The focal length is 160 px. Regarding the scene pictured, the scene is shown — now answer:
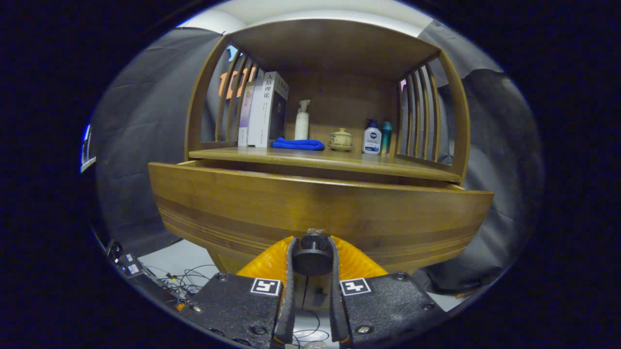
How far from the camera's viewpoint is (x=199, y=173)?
0.13m

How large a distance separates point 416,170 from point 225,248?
0.993 feet

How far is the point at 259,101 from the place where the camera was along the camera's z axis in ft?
1.23

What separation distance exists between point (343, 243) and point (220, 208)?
0.13 meters

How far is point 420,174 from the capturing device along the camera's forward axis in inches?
8.11

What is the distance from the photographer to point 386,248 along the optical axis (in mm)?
141

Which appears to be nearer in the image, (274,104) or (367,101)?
(274,104)

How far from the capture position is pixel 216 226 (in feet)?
0.48

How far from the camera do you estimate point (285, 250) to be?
11.0cm

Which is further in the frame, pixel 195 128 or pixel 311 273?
pixel 195 128

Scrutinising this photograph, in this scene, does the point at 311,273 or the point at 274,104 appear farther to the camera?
the point at 274,104

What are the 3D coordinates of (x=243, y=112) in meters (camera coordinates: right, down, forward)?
(-0.210, -0.221, 0.389)

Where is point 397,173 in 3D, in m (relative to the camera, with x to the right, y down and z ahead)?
(0.122, -0.007, 0.209)

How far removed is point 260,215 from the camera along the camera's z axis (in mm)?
138

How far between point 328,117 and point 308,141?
0.19m

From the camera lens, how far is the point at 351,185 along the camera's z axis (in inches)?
4.97

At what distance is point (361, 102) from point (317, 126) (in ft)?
0.66
